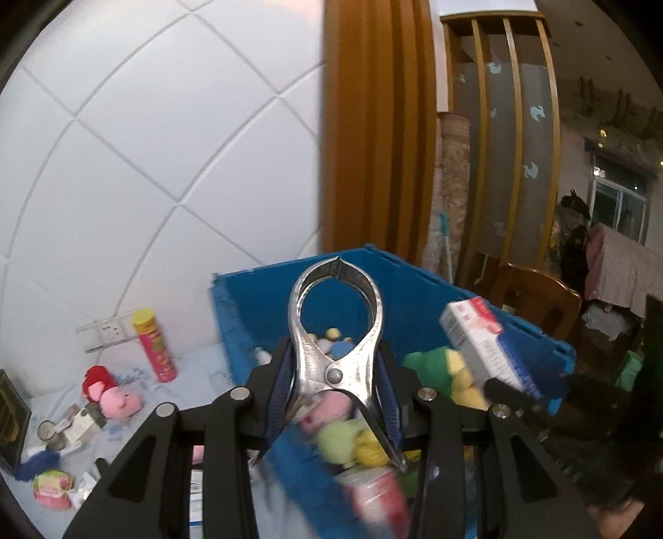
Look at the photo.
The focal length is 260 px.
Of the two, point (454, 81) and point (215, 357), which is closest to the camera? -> point (215, 357)
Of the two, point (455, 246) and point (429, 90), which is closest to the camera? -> point (429, 90)
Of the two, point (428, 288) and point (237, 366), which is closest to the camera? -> point (237, 366)
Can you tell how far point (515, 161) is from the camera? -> roughly 934 mm
